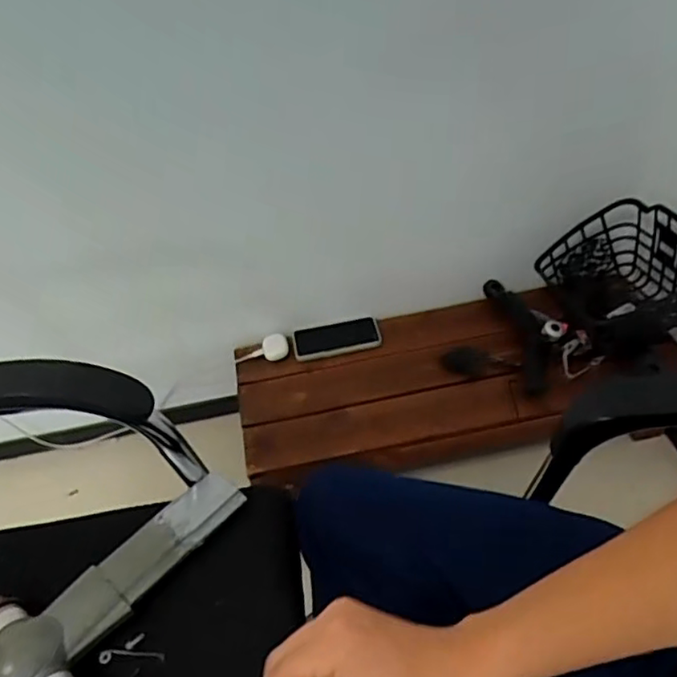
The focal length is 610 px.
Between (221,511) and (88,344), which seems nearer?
(221,511)

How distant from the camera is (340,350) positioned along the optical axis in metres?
1.14

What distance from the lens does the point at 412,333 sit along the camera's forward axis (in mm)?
1164

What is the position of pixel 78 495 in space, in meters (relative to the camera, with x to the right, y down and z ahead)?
(-0.513, 0.309, 1.201)

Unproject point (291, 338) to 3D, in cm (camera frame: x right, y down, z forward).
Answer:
(-9.0, -0.1, 117.5)

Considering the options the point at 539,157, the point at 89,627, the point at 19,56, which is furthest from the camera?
the point at 539,157

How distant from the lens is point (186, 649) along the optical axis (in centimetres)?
54.2

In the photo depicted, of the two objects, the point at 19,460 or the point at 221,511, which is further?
the point at 19,460

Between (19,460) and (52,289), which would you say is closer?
(52,289)

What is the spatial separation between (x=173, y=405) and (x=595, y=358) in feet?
2.74

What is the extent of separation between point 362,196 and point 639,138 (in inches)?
17.82

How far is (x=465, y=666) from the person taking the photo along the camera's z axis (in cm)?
33.7

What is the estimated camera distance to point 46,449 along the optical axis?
1231mm

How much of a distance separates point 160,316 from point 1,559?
541mm

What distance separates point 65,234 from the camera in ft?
3.20

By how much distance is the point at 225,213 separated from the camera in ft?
2.69

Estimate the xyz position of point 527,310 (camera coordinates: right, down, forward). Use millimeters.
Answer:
(363, -55, 1171)

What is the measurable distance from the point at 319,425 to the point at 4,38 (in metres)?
0.70

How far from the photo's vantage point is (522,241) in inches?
42.51

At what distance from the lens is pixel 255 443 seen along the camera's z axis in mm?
1033

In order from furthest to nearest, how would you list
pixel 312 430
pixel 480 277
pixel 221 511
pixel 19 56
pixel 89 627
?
pixel 480 277, pixel 312 430, pixel 19 56, pixel 221 511, pixel 89 627

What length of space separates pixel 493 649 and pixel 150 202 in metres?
0.70

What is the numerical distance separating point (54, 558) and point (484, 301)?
34.46 inches
